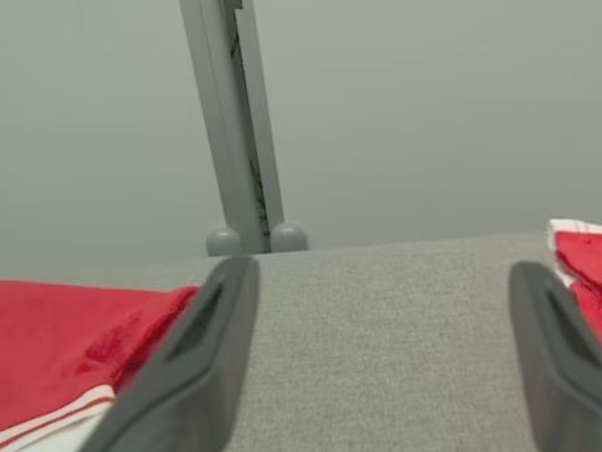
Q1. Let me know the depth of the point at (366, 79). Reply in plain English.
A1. From the lens, the point at (366, 79) is about 62.0 centimetres away.

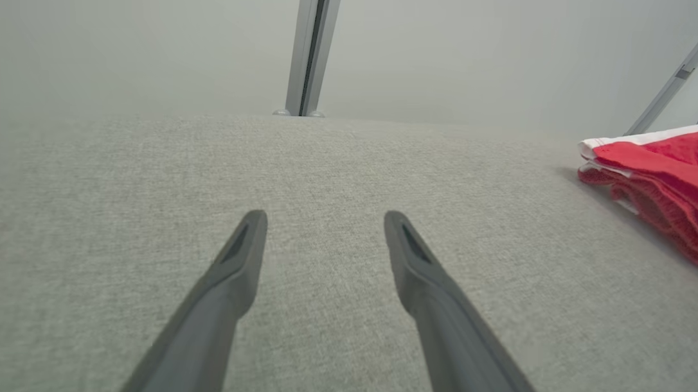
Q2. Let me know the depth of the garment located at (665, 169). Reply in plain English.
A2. From the lens, the garment located at (665, 169) is about 25.7 centimetres away.

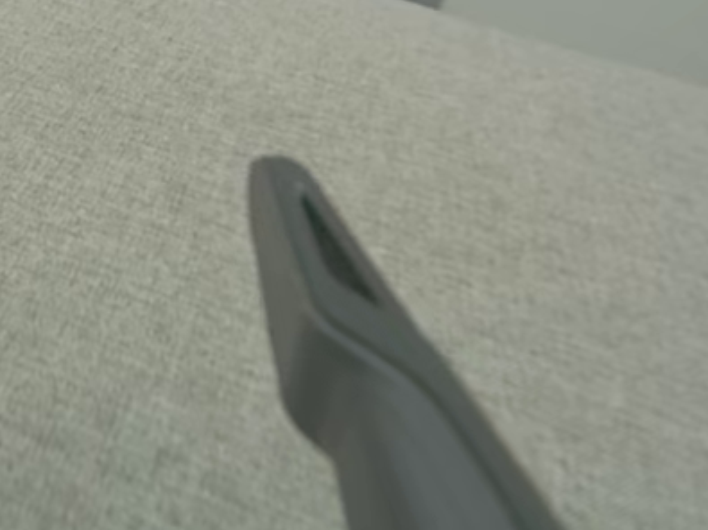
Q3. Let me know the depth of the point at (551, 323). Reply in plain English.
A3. From the lens, the point at (551, 323) is about 19.3 centimetres away.

